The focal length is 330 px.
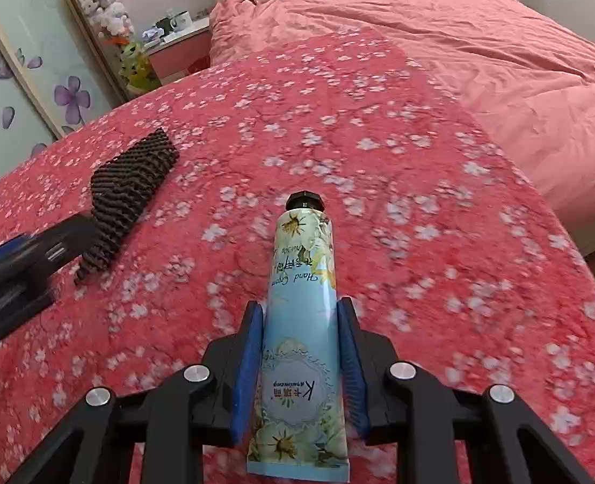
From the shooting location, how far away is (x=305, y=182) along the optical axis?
17.9 centimetres

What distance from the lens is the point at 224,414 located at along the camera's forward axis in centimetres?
6.7

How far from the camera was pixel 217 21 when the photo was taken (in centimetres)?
134.5

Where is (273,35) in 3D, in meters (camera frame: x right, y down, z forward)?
(-0.090, -0.739, 1.029)

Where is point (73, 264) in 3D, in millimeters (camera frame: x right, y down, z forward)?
(-150, 17, 187)

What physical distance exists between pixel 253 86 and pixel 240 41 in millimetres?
1018

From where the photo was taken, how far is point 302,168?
186 millimetres

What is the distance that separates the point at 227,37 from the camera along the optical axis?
44.43 inches

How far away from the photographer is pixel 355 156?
0.183 meters

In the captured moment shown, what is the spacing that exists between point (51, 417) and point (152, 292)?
98 millimetres

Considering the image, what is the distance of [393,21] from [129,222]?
114.9 cm

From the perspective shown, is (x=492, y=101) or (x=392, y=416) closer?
(x=392, y=416)

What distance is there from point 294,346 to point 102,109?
2.181 meters

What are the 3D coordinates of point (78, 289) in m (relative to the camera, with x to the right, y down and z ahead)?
(-0.136, 0.031, 0.173)

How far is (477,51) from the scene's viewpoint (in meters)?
0.723

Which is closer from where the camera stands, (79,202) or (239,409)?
(239,409)

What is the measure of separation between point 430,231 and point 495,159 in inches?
2.63

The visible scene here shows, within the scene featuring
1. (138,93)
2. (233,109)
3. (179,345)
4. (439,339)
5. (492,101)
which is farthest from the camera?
(138,93)

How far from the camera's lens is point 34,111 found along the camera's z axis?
1.100 meters

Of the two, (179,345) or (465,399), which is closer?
(465,399)

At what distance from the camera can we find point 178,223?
0.184 meters

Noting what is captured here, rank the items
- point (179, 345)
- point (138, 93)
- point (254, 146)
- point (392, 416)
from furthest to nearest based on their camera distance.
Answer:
1. point (138, 93)
2. point (254, 146)
3. point (179, 345)
4. point (392, 416)

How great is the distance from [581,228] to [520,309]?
51.3cm
